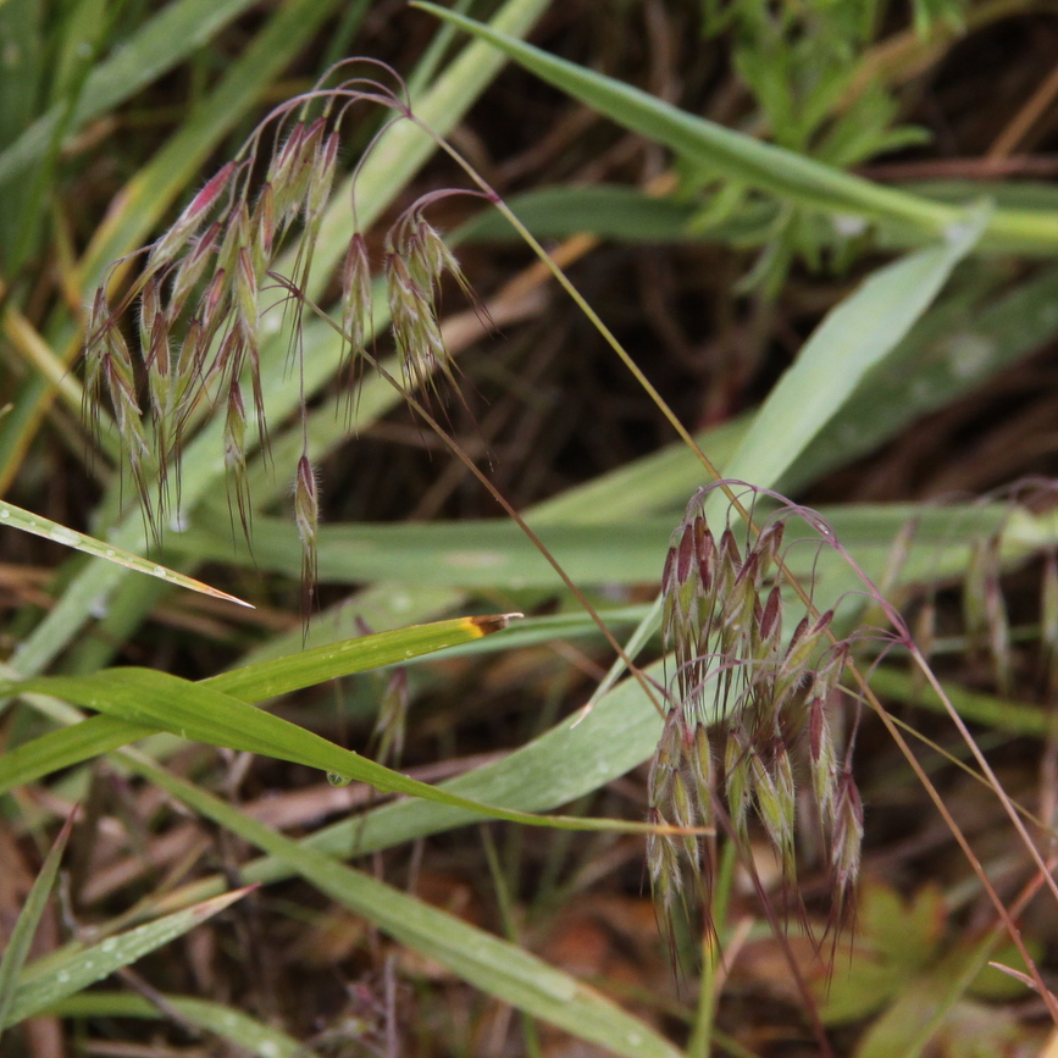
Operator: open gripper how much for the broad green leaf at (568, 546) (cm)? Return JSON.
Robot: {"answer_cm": 0.9}
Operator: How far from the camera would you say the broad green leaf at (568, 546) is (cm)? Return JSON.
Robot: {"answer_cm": 24.0}
